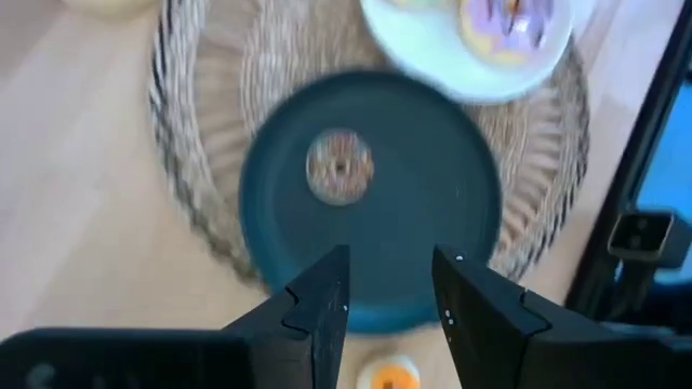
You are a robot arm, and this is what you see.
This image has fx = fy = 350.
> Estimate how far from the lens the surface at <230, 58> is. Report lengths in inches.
The depth is 10.4 in.
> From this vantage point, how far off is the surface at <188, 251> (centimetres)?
It's 25.1 cm away.
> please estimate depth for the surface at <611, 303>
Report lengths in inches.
Roughly 12.1 in from the viewpoint.
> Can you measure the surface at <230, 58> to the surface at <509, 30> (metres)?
My estimate is 0.219 m.
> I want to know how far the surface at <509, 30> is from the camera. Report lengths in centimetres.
I'd estimate 27.4 cm.
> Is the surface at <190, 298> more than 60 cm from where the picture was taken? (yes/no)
No.
